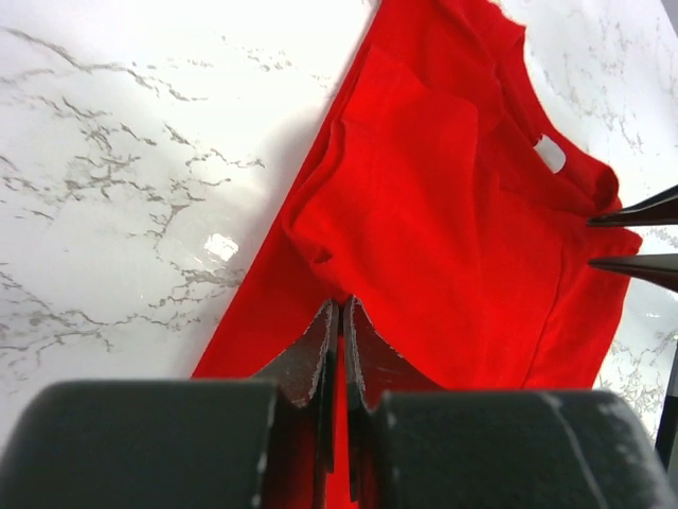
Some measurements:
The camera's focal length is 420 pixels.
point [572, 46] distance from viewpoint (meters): 0.31
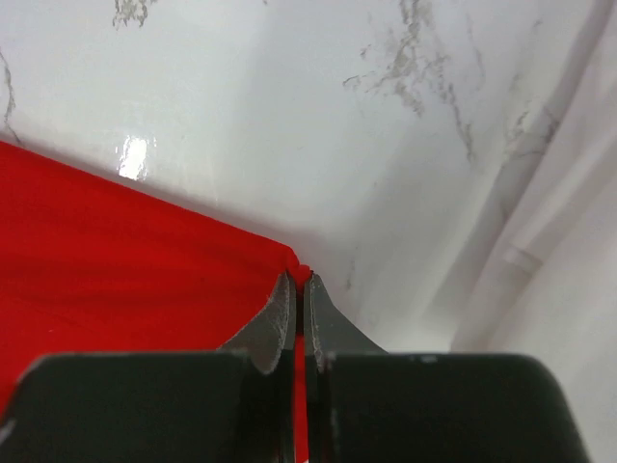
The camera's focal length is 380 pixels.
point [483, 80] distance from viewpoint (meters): 0.14
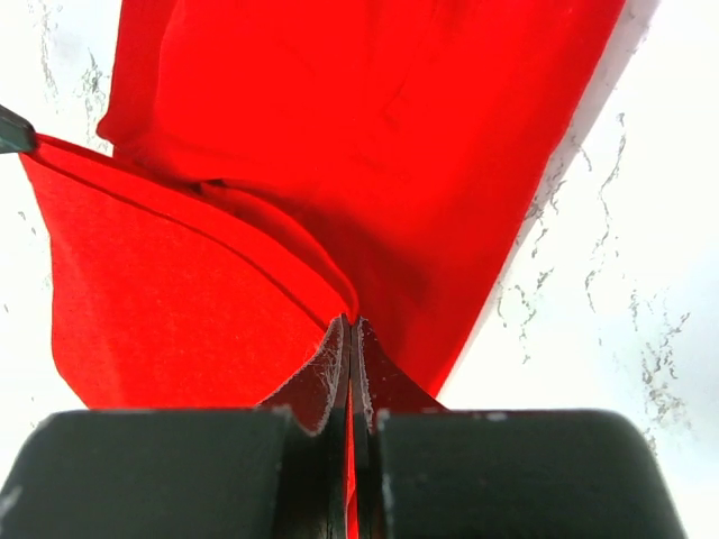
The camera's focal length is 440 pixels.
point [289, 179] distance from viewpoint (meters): 0.20
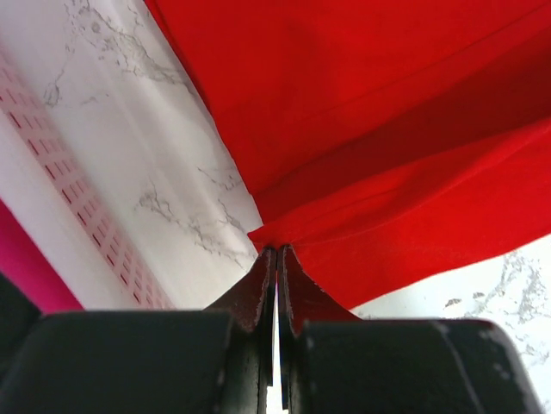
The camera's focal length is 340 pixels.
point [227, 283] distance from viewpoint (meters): 0.22
